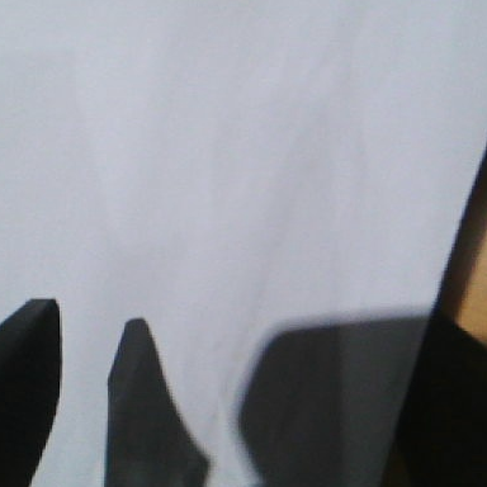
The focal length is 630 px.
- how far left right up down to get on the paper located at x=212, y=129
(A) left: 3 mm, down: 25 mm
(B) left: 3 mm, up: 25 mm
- (B) left: 3 mm, up: 25 mm
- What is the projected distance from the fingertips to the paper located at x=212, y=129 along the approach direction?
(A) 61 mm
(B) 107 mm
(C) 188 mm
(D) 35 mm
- (A) 61 mm
